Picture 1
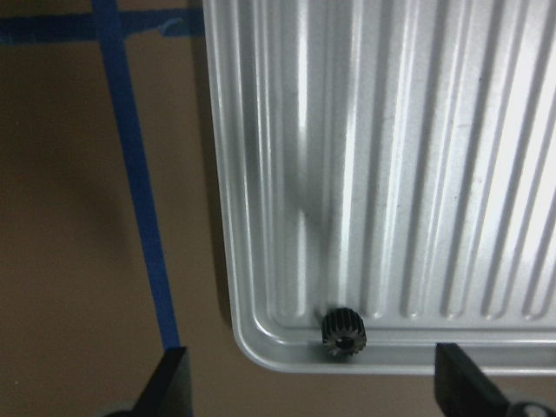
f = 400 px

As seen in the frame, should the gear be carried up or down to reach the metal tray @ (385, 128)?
Up.
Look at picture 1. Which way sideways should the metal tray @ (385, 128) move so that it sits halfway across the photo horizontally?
Left.
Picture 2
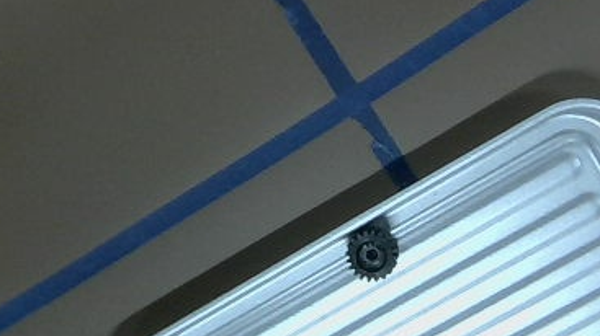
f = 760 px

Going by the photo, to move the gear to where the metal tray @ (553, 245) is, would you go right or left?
Right.
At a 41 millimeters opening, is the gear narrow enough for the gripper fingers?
Yes.
